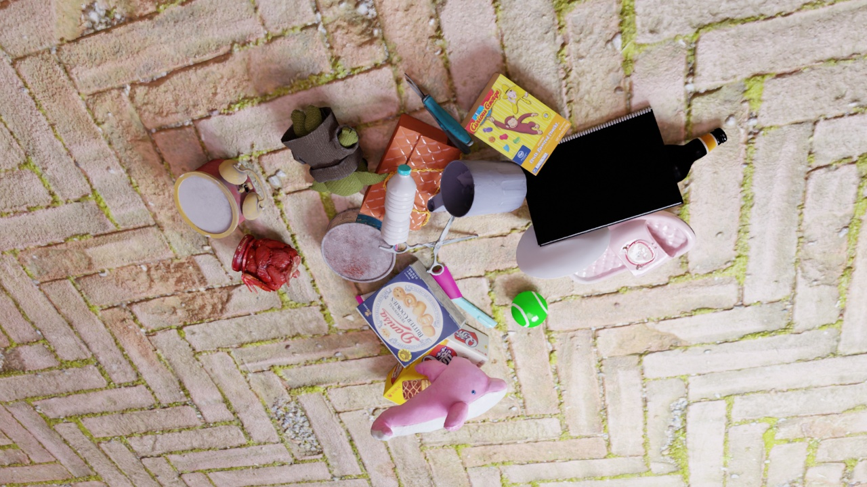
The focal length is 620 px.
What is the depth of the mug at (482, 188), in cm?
94.5
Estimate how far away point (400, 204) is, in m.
0.92
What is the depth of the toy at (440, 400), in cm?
114.9
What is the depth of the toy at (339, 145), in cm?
94.9
